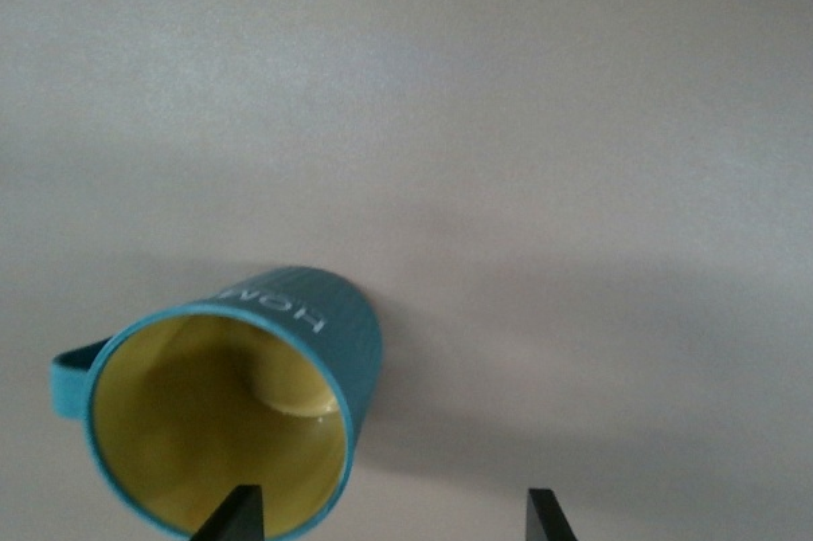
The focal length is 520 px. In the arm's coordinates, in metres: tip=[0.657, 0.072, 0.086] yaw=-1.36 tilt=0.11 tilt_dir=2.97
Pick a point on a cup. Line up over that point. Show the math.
Cup: at (243, 384)
Going straight down, the gripper lands at: (416, 399)
Offset right in the picture ≈ -0.084 m
Offset up in the picture ≈ 0.008 m
Picture right, in the arm's axes = (cos(yaw), sin(yaw)) = (cos(-1.36), sin(-1.36)) = (0.209, -0.978)
Picture up, in the arm's axes = (-sin(yaw), cos(yaw)) = (0.978, 0.209)
Move = offset right × picture right + offset up × picture up = -0.084 × (0.209, -0.978) + 0.008 × (0.978, 0.209) = (-0.010, 0.084) m
Goal = tip + move = (0.657, 0.072) + (-0.010, 0.084) = (0.647, 0.156) m
Distance to move = √((-0.010)² + 0.084²) = 0.085 m
Already lined up (within 0.02 m)? 0.085 ≥ 0.02, so no
